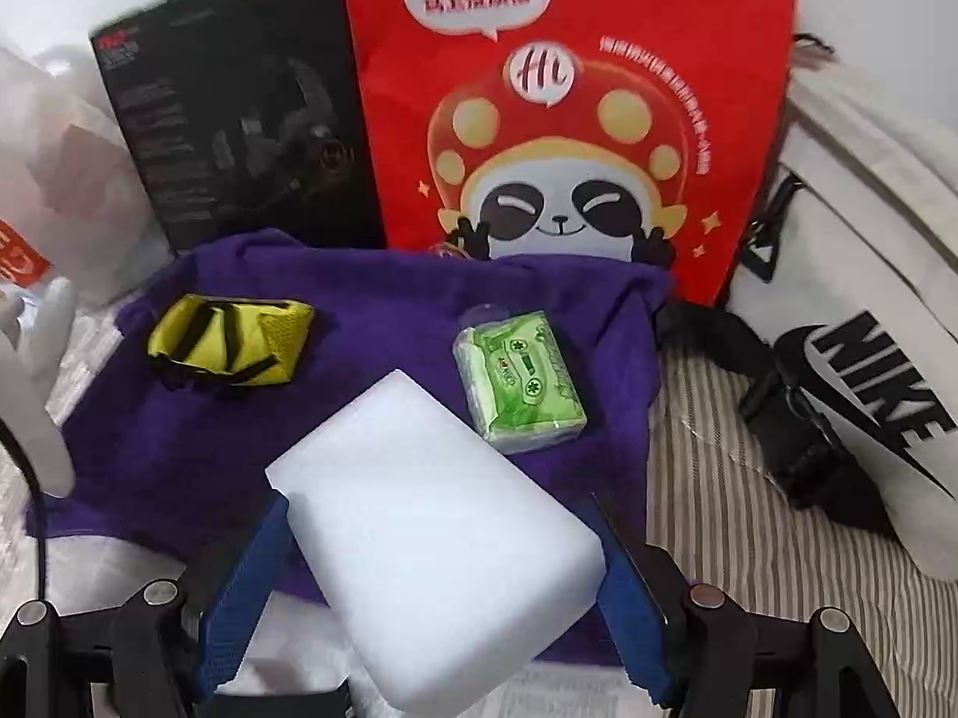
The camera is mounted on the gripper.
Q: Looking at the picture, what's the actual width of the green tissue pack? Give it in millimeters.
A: 53 millimetres
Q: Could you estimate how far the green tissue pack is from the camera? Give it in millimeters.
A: 235 millimetres
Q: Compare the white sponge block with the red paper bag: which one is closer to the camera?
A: the white sponge block
